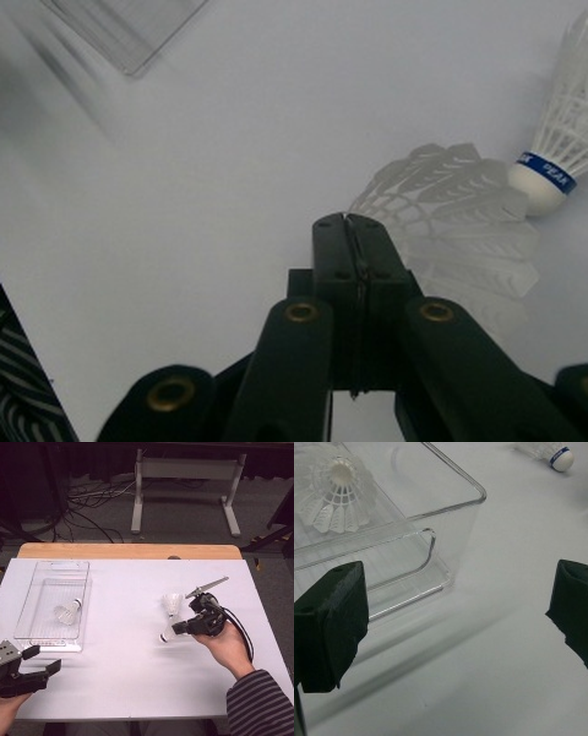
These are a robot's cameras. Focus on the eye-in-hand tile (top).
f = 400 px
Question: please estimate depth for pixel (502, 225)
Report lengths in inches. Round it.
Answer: 5

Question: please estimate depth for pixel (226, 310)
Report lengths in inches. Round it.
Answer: 9

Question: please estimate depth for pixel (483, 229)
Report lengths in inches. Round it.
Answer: 5

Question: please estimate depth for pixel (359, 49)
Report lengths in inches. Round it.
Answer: 9

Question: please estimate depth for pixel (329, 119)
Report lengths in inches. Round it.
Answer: 9

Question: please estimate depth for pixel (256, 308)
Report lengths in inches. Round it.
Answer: 8

